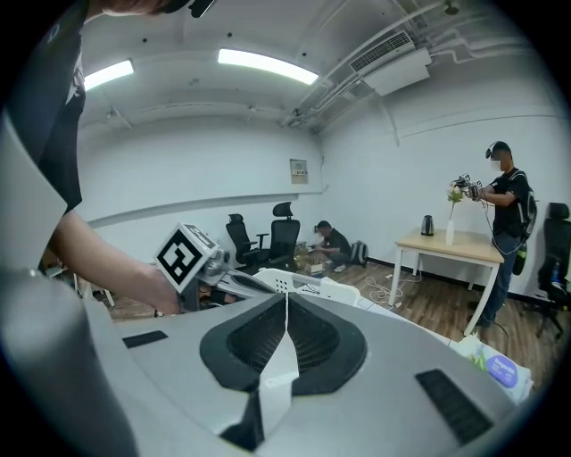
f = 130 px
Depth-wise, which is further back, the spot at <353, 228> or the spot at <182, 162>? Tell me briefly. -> Looks like the spot at <353, 228>.
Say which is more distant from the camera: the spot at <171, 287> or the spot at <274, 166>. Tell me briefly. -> The spot at <274, 166> is further away.
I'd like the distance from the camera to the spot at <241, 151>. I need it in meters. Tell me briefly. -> About 2.31 m from the camera.
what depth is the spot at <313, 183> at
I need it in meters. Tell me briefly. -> Roughly 3.07 m.
